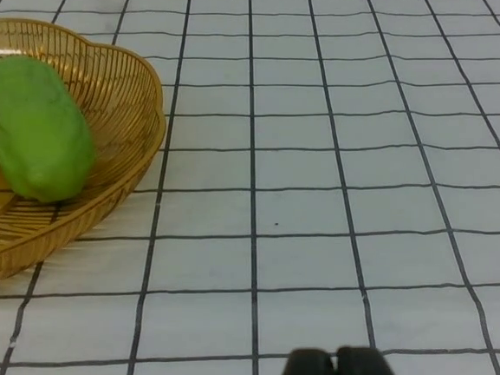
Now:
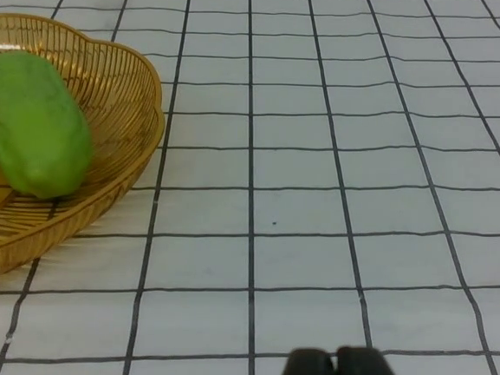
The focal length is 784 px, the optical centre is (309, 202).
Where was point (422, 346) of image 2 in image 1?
[425, 345]
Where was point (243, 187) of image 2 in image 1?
[244, 188]
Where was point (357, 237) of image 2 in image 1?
[359, 236]
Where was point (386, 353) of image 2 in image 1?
[388, 353]
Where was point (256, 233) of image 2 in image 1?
[259, 234]
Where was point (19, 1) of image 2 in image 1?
[20, 6]
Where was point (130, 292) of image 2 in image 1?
[133, 295]
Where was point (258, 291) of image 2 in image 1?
[261, 292]
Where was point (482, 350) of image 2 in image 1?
[485, 348]
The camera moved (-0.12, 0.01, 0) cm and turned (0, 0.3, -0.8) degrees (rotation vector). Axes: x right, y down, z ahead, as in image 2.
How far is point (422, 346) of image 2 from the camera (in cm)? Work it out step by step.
In image 1: (425, 345)
Lens distortion: small
Without the rotation = (425, 345) rotated by (0, -0.3, 0.8) degrees = (419, 346)
Parallax in x = 419 − 422 = -3 px, too small to triangulate
Depth ≈ 32.9 cm
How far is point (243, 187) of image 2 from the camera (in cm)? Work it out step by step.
In image 1: (244, 188)
Lens distortion: small
Without the rotation = (244, 188) rotated by (0, -0.3, 0.8) degrees = (240, 187)
Parallax in x = 240 − 243 = -3 px, too small to triangulate
Depth ≈ 41.8 cm
